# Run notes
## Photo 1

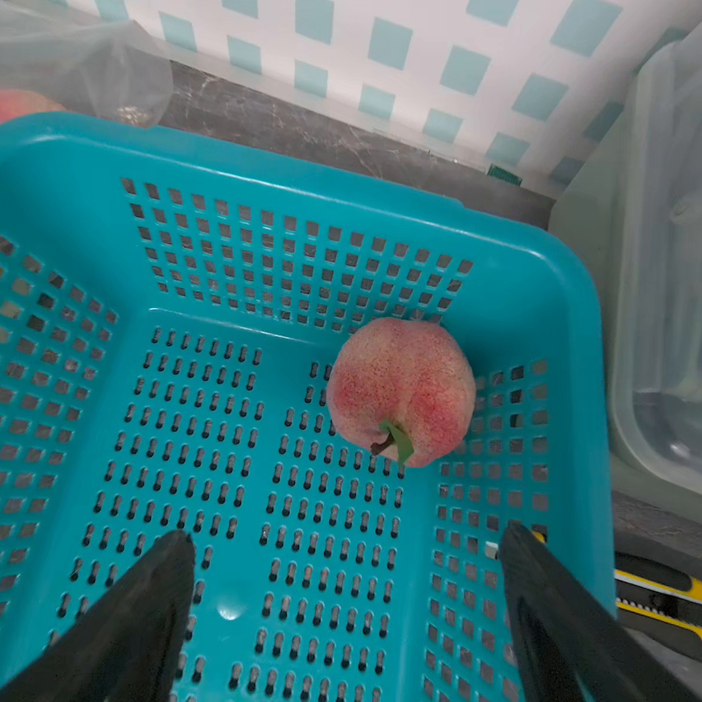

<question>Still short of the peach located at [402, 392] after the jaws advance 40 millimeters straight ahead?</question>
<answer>Yes.</answer>
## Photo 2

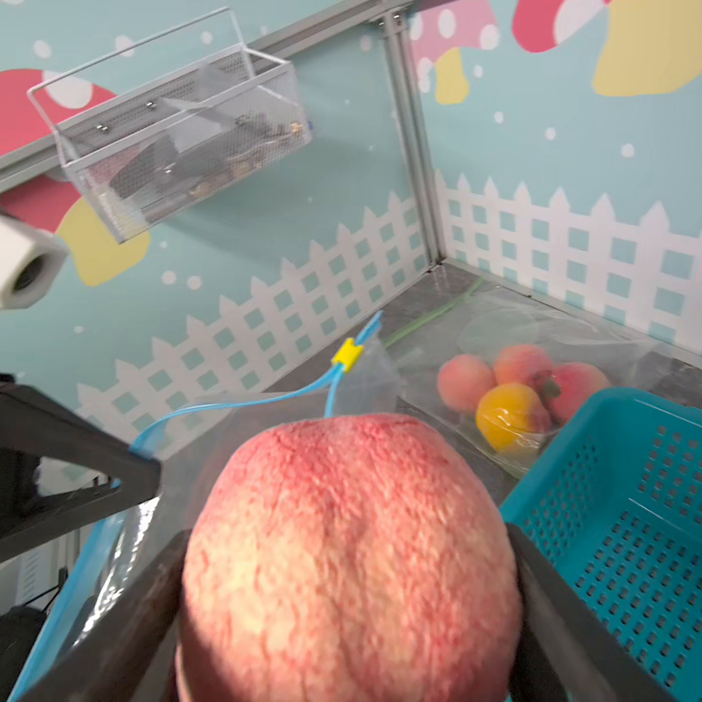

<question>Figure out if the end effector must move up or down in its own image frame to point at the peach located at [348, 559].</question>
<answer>Up.</answer>
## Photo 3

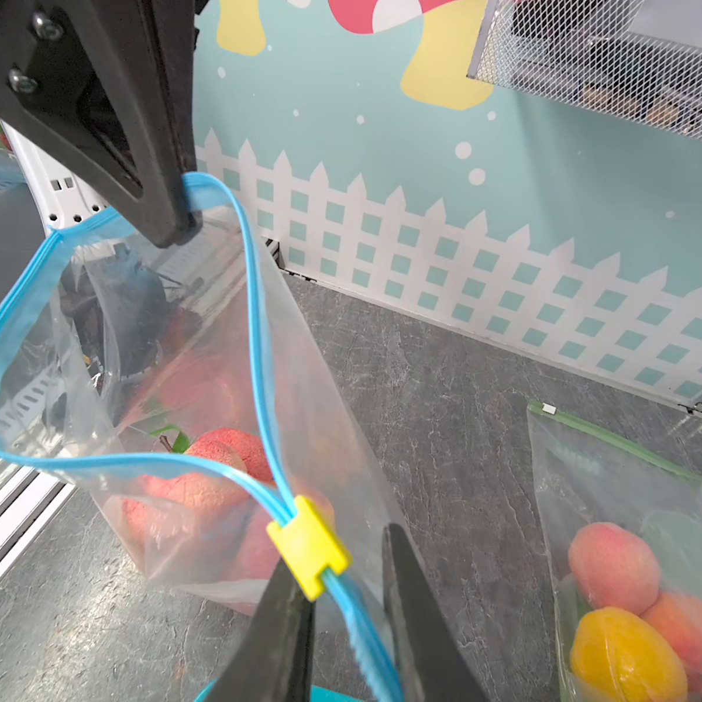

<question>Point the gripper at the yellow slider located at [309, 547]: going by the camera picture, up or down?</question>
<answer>Up.</answer>
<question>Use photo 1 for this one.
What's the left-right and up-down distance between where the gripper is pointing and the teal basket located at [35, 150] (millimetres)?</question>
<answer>131 millimeters to the left, 80 millimeters up.</answer>
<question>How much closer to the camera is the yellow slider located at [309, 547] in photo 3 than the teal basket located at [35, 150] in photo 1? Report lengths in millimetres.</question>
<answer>89 millimeters.</answer>
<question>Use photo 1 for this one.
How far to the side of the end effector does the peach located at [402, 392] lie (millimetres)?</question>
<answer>25 millimeters to the right.</answer>
